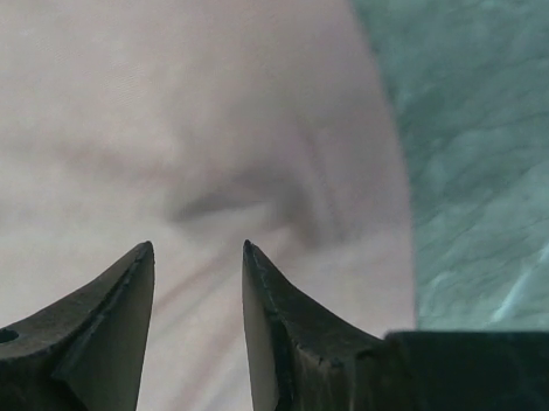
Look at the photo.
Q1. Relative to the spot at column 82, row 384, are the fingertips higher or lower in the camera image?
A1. higher

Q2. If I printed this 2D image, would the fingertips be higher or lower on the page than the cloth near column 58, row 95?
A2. lower

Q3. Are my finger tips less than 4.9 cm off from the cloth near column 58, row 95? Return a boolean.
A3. false

